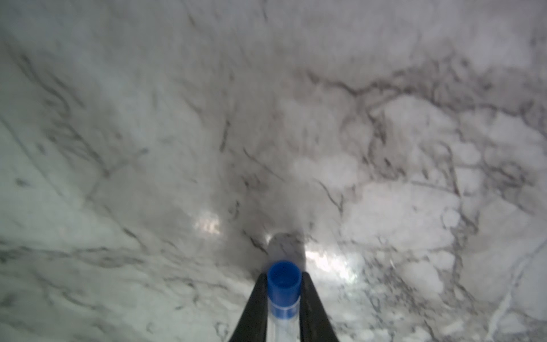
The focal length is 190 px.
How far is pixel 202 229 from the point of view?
0.083 m

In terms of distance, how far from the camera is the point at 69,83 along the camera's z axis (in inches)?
2.39

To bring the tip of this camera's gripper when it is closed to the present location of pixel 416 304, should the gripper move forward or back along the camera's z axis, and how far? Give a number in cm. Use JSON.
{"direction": "forward", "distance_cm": 1.8}

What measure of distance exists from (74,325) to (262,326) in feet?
0.357

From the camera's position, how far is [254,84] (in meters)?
0.064

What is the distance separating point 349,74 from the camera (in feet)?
0.213

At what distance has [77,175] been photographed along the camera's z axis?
0.234ft

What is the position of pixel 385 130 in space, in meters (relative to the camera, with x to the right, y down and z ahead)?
(0.039, -0.016, 0.073)

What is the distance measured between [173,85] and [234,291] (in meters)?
0.092

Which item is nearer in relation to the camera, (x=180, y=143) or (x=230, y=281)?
(x=180, y=143)

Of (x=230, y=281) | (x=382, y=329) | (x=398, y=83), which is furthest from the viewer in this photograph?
(x=382, y=329)

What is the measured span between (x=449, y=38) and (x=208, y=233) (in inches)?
4.41

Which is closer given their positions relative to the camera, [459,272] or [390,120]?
[390,120]

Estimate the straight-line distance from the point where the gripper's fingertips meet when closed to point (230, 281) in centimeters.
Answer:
2.5

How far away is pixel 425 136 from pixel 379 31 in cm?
4.1

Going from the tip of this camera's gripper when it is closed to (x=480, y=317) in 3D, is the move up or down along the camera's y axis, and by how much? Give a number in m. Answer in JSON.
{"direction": "down", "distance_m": 0.034}

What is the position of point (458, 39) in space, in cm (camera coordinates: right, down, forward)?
(5.9, -4.2, 6.3)

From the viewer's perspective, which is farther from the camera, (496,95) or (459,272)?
(459,272)

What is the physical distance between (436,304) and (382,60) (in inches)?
5.21

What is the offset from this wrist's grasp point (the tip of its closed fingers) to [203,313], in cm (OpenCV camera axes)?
(-4.2, 1.8, 0.9)

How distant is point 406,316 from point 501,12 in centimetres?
14.0

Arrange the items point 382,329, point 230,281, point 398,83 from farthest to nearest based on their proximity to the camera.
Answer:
point 382,329 > point 230,281 > point 398,83

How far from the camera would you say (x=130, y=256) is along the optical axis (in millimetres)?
86

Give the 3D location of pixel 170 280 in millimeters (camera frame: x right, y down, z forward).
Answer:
(-54, 48, 93)

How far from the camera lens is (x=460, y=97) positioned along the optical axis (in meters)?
0.070

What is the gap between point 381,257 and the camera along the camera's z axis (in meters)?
0.097

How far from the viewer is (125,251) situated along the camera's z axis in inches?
3.35
